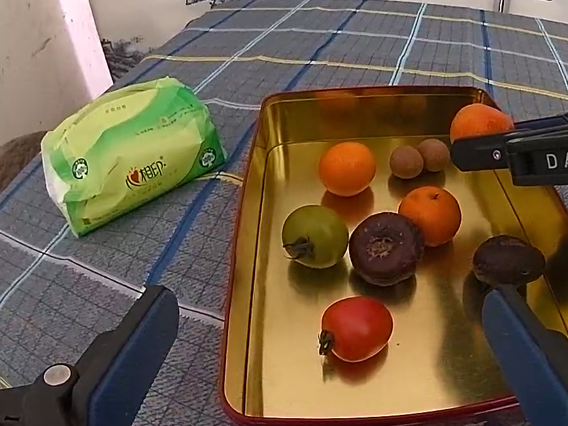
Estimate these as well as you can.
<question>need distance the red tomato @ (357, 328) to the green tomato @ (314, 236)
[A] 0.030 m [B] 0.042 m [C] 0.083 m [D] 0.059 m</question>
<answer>D</answer>
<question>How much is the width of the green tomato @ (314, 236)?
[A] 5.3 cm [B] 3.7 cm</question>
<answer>B</answer>
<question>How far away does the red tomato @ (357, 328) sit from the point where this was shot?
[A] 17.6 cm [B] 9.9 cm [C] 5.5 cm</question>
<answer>A</answer>
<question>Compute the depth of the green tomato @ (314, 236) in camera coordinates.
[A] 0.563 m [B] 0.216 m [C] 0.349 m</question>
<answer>B</answer>
